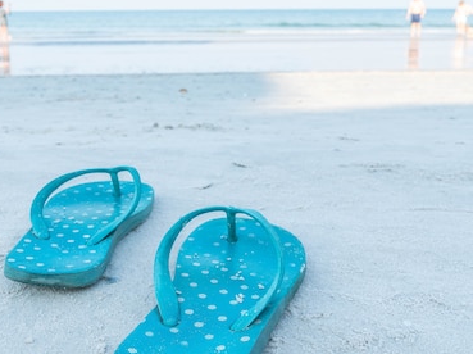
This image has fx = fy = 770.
- The flip flop y-strap near (167,281): how wide?
- approximately 10 centimeters
